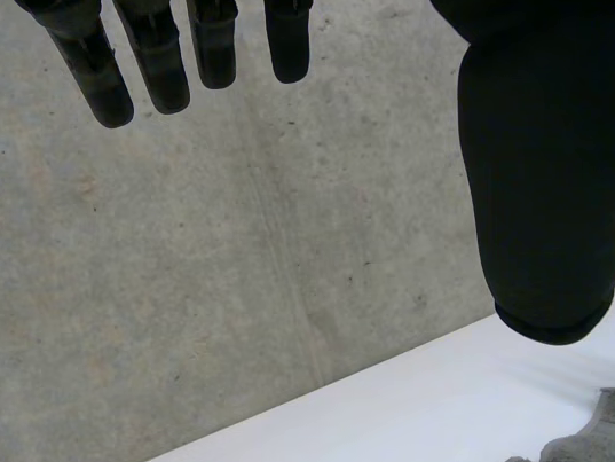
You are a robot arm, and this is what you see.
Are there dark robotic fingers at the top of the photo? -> Yes, several black fingers point down from the top edge.
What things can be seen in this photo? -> A black robotic hand with several fingers, a grey concrete-like surface, a plain white surface, and a grey object partly in view.
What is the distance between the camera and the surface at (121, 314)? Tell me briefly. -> Looks like 0.651 m.
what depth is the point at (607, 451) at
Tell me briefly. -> I'd estimate 0.384 m.
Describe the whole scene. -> A black robotic hand reaches in from the top, with four narrow fingers on the left and a much closer, thicker-looking digit on the right. Behind it is a mottled grey surface that looks like concrete, which meets a smooth white surface along a slanted edge. Part of a grey object shows in the bottom right corner.
